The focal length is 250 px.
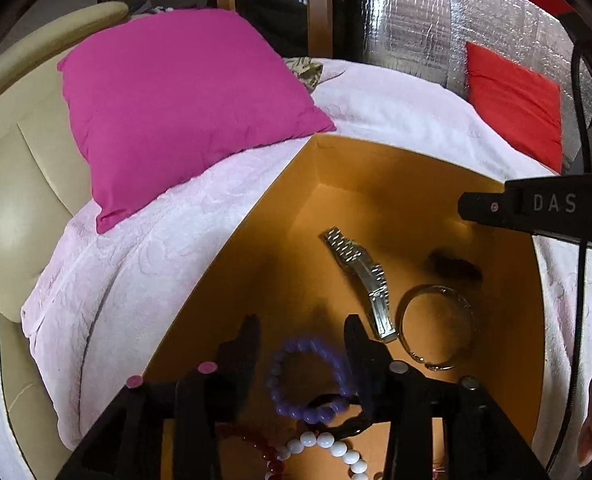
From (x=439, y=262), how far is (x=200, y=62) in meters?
0.377

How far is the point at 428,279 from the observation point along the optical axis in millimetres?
172

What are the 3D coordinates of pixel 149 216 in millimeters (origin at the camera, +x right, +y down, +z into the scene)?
(-172, -30, 254)

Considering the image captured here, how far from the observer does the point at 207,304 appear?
0.131 metres

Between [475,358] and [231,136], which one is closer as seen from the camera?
[475,358]

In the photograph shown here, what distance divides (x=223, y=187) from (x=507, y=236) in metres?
0.302

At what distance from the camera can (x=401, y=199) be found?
22.6 cm

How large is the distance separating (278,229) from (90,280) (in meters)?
0.221

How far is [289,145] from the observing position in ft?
1.116

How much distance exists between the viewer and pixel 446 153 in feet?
1.115

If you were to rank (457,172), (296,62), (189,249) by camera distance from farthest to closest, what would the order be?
(296,62) → (189,249) → (457,172)

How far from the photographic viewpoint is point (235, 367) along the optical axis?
0.074 m

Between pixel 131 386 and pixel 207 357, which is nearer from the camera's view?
pixel 131 386

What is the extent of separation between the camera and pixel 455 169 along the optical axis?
0.175 meters

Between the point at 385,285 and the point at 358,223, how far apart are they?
8.3 cm

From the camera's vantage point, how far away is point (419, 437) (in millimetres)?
42

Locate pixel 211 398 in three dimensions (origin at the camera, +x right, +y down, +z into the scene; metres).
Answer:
(-0.028, 0.051, 0.065)

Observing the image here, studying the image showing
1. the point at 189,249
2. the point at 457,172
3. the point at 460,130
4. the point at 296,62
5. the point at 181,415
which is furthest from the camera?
the point at 296,62

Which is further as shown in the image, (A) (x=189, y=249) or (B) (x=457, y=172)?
(A) (x=189, y=249)

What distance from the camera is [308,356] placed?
0.469ft

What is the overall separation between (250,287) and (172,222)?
13.3 cm

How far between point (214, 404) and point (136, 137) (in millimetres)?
291

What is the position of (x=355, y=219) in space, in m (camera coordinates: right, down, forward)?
(0.054, -0.019, 0.221)
